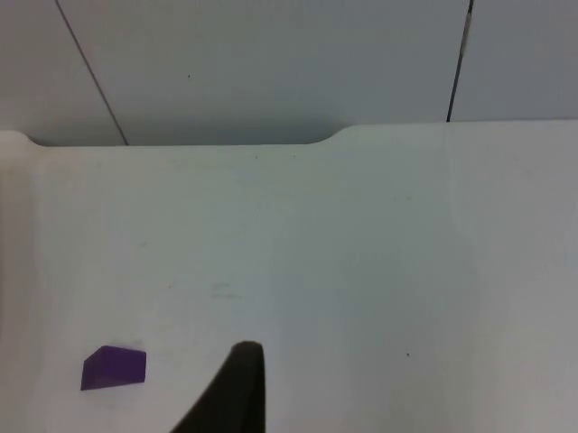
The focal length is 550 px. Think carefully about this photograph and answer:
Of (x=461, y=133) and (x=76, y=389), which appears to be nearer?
(x=76, y=389)

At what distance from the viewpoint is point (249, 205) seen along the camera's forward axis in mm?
610

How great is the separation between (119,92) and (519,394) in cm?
52.7

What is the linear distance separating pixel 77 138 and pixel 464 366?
54.7 centimetres

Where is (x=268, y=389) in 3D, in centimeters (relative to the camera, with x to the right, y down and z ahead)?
(-1.7, 13.9, 48.6)

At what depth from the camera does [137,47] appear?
1.945 feet

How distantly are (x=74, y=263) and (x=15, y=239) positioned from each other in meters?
0.083

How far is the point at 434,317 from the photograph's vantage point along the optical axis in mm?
511

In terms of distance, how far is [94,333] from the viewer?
53.5 cm

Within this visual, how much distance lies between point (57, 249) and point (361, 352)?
34.4cm

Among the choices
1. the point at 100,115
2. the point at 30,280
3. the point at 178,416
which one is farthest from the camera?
the point at 100,115

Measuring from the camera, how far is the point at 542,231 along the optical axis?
0.553m

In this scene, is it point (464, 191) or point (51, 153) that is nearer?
point (464, 191)

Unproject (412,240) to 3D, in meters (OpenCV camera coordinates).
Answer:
(0.127, 0.008, 0.562)

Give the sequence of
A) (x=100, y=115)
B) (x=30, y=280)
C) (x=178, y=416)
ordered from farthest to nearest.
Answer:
(x=100, y=115)
(x=30, y=280)
(x=178, y=416)

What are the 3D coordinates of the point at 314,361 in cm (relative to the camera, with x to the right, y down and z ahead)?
(2.4, 11.7, 49.7)

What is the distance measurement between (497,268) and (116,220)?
404 mm

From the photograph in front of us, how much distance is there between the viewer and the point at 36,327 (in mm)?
545

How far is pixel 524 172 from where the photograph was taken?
59.9 centimetres

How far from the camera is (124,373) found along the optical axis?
49.4 cm

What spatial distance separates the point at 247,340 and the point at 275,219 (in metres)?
0.142

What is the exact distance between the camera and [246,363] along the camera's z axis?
4.02 inches

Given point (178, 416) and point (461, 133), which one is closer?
point (178, 416)
